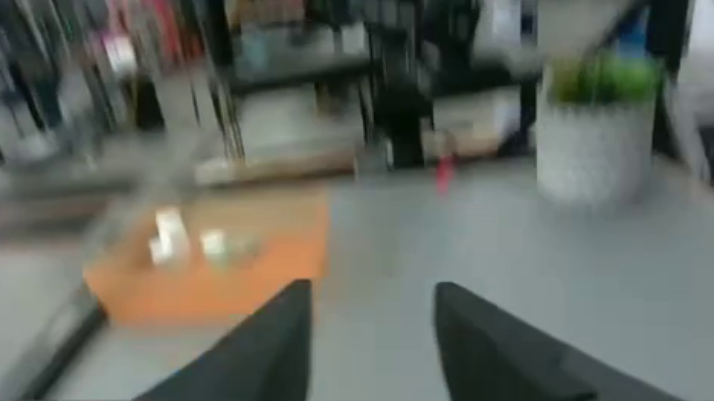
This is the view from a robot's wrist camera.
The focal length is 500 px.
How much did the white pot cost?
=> I can't tell its price from a photo.
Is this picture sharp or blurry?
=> Blurry all over
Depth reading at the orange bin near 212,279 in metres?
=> The orange bin near 212,279 sits about 0.469 metres away.
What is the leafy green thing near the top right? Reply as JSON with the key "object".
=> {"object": "plant"}
